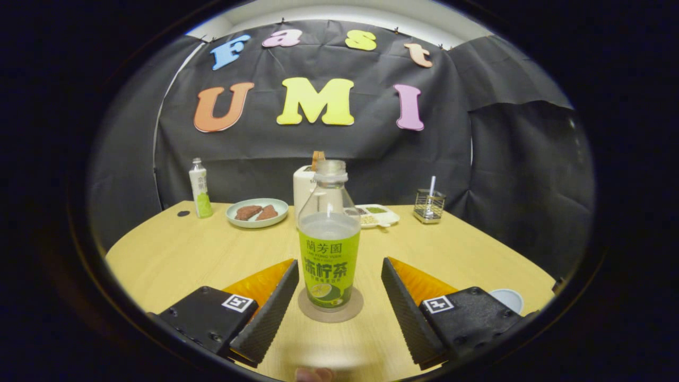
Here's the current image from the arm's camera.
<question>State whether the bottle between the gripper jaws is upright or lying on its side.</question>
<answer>The bottle is standing upright.</answer>
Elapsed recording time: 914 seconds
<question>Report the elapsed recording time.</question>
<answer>914 seconds</answer>
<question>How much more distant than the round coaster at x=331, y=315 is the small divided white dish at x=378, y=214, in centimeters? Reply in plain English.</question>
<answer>34.7 centimeters farther.</answer>
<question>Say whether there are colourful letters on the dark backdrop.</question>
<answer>Yes, there are.</answer>
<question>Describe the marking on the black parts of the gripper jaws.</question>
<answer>black-and-white square tags</answer>
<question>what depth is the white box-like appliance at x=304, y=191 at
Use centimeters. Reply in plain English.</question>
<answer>Somewhere near 39.4 centimeters.</answer>
